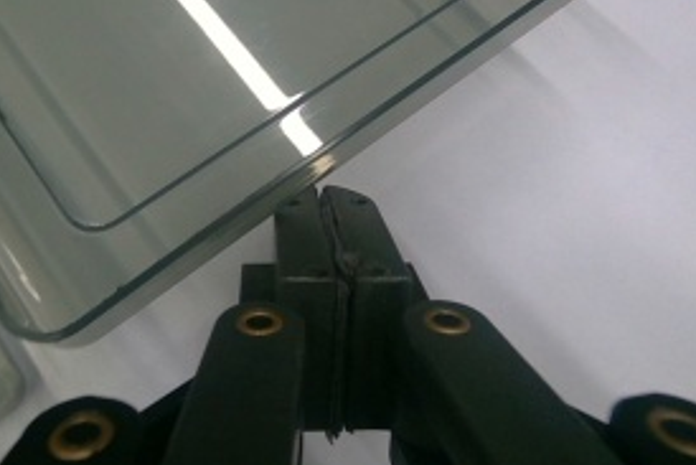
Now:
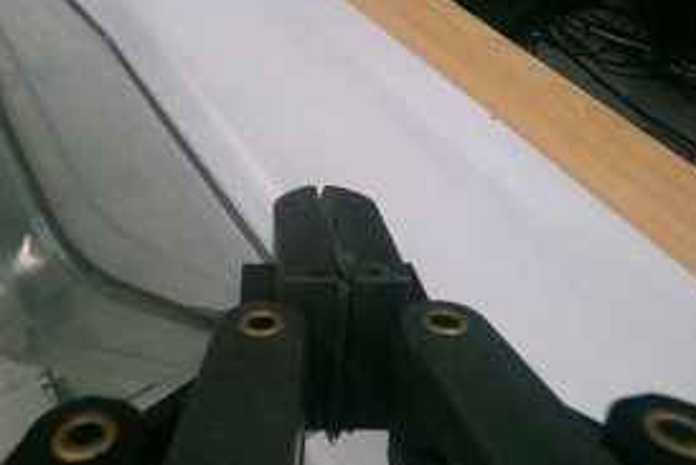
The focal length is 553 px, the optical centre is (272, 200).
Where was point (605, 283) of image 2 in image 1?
[614, 59]
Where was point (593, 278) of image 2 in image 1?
[593, 52]
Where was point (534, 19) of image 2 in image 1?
out of view
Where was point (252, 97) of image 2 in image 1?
out of view
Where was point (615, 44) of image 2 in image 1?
out of view
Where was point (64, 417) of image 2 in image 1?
on the gripper
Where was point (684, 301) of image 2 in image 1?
out of view
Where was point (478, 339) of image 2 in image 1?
on the gripper
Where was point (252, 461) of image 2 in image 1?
on the gripper
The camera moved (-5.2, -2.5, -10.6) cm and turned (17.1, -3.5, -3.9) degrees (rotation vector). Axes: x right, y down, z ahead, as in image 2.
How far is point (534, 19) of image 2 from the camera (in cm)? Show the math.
In image 1: out of view, so can't triangulate
Estimated depth ≈ 157.6 cm
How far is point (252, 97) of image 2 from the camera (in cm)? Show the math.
In image 1: out of view, so can't triangulate
Estimated depth ≈ 31.0 cm
